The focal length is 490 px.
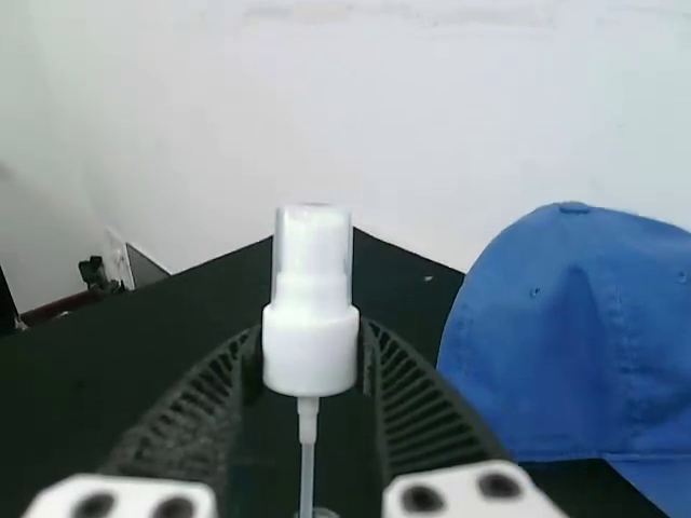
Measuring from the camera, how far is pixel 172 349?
34.5 cm

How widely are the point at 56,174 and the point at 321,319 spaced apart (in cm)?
144.6

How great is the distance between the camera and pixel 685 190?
1.062 ft

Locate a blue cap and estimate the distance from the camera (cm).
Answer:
(572, 336), 23.5 cm

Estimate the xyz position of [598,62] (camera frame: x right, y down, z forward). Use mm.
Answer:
(180, -132, 339)

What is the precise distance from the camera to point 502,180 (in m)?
0.415

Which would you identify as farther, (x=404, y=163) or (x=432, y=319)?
(x=404, y=163)

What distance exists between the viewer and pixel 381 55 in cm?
46.6

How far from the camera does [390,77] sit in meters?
0.466

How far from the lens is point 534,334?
238 millimetres

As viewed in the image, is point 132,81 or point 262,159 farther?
point 132,81

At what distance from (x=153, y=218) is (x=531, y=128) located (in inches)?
30.46

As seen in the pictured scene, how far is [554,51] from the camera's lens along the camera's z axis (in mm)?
358

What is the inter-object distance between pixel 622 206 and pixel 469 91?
0.500ft

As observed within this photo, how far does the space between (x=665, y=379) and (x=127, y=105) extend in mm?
909

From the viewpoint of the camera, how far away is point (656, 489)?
224mm

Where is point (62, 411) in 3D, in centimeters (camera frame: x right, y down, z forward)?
(-16.9, 9.8, 30.0)

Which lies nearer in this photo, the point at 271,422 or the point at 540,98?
the point at 271,422
